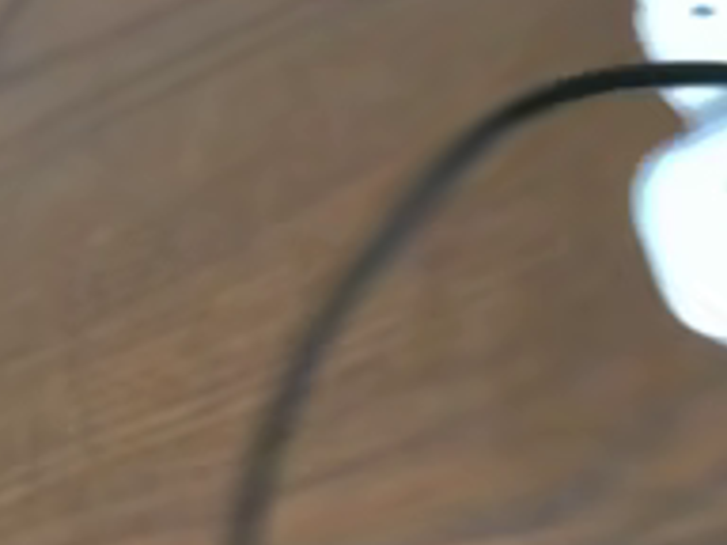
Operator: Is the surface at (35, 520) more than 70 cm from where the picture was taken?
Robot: No
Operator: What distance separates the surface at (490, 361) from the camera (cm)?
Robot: 36.0 cm
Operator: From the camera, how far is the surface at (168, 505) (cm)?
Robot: 40.0 cm
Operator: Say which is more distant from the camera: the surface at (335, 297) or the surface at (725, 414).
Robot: The surface at (335, 297)
